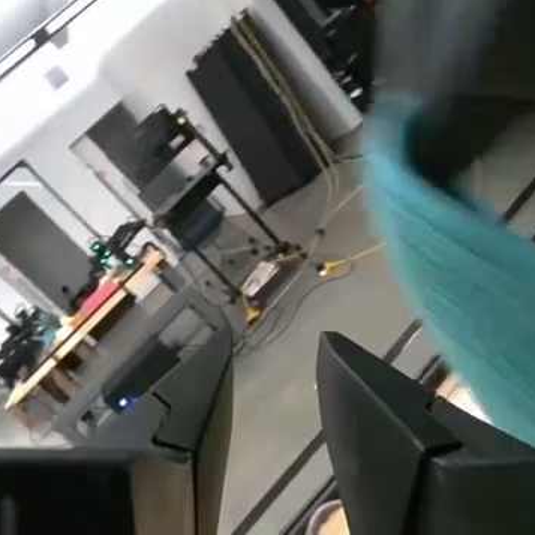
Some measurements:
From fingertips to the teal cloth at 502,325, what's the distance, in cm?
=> 4.8 cm.
